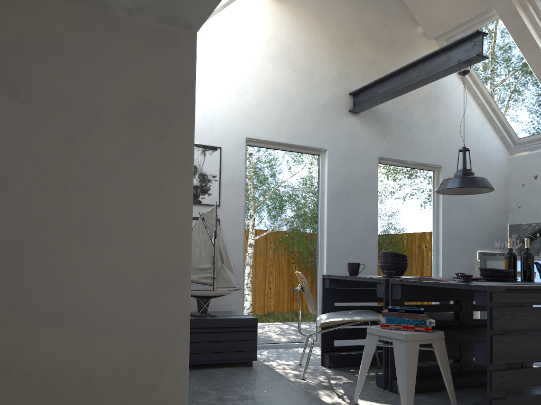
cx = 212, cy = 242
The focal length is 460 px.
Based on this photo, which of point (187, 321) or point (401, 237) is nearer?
point (187, 321)

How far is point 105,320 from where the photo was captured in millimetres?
2296

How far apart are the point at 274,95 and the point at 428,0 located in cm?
226

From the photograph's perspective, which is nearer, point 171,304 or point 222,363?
point 171,304

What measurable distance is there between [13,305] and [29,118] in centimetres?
88

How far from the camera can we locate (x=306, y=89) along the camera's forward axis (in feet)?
16.1

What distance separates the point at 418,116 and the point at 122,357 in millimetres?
4783

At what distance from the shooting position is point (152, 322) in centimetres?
238

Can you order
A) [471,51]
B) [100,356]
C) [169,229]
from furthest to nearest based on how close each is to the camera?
[471,51] → [169,229] → [100,356]

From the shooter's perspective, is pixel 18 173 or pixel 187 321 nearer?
pixel 18 173

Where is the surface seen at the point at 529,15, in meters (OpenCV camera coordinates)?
(3.27, -2.34, 4.75)

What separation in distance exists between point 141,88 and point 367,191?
11.4 ft

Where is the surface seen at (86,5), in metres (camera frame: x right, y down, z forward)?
(-0.62, -1.17, 2.28)

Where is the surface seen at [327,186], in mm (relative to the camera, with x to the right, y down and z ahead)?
(1232, -592, 4976)

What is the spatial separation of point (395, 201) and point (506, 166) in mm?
1877

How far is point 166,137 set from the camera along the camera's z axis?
244cm

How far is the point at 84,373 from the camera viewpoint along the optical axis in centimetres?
225

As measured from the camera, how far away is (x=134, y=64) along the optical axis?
2.39 meters

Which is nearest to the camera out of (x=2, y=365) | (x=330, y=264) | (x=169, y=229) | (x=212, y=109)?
(x=2, y=365)

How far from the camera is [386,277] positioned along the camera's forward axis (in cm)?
351

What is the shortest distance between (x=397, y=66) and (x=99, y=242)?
4623mm

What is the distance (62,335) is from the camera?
222cm

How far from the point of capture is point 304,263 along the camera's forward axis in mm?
4951
